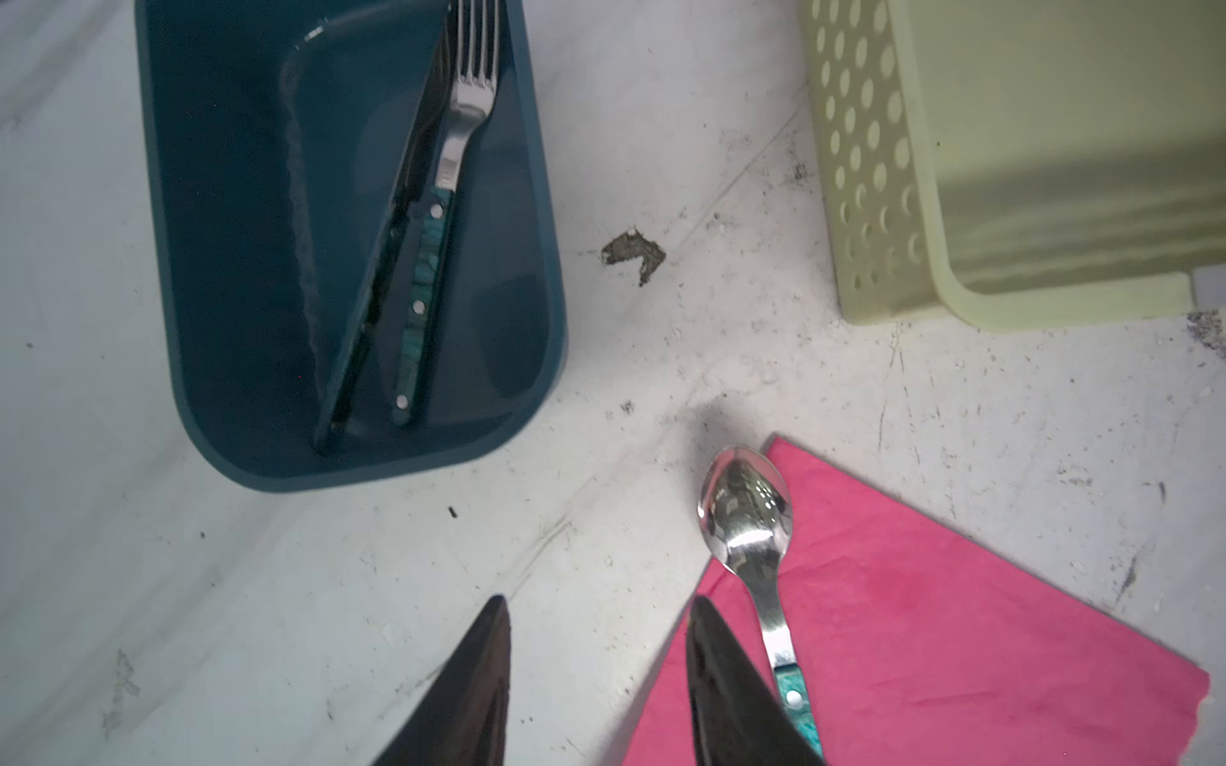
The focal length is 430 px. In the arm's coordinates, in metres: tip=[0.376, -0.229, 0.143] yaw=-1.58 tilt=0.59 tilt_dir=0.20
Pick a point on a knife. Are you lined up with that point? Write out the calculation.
Knife: at (371, 285)
Going straight down, the gripper lands at: (630, 514)
Offset right in the image ~ -0.121 m
Offset up in the image ~ 0.105 m
Image right, in the arm's axes = (cos(yaw), sin(yaw)) = (cos(-1.58), sin(-1.58)) = (-0.009, -1.000)
Image up, in the arm's axes = (-sin(yaw), cos(yaw)) = (1.000, -0.009)
Move = offset right * image right + offset up * image up = -0.121 * (-0.009, -1.000) + 0.105 * (1.000, -0.009) = (0.106, 0.120) m
New position = tip + move = (0.376, -0.229) + (0.106, 0.120) = (0.482, -0.109) m
Length of the move = sqrt(0.106**2 + 0.120**2) = 0.160 m
Lined up (within 0.02 m)? 0.160 >= 0.02, so no
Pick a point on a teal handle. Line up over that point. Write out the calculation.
Teal handle: at (431, 246)
Going straight down, the gripper lands at: (630, 514)
Offset right in the image ~ -0.099 m
Offset up in the image ~ 0.127 m
Image right, in the arm's axes = (cos(yaw), sin(yaw)) = (cos(-1.58), sin(-1.58)) = (-0.009, -1.000)
Image up, in the arm's axes = (-sin(yaw), cos(yaw)) = (1.000, -0.009)
Move = offset right * image right + offset up * image up = -0.099 * (-0.009, -1.000) + 0.127 * (1.000, -0.009) = (0.128, 0.098) m
New position = tip + move = (0.376, -0.229) + (0.128, 0.098) = (0.504, -0.131) m
Length of the move = sqrt(0.128**2 + 0.098**2) = 0.161 m
Lined up before moving (within 0.02 m)? 0.161 >= 0.02, so no
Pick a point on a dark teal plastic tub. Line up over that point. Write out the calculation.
Dark teal plastic tub: at (219, 278)
Going straight down, the gripper lands at: (630, 514)
Offset right in the image ~ -0.186 m
Offset up in the image ~ 0.106 m
Image right, in the arm's axes = (cos(yaw), sin(yaw)) = (cos(-1.58), sin(-1.58)) = (-0.009, -1.000)
Image up, in the arm's axes = (-sin(yaw), cos(yaw)) = (1.000, -0.009)
Move = offset right * image right + offset up * image up = -0.186 * (-0.009, -1.000) + 0.106 * (1.000, -0.009) = (0.108, 0.185) m
New position = tip + move = (0.376, -0.229) + (0.108, 0.185) = (0.484, -0.044) m
Length of the move = sqrt(0.108**2 + 0.185**2) = 0.214 m
Lined up before moving (within 0.02 m)? 0.214 >= 0.02, so no
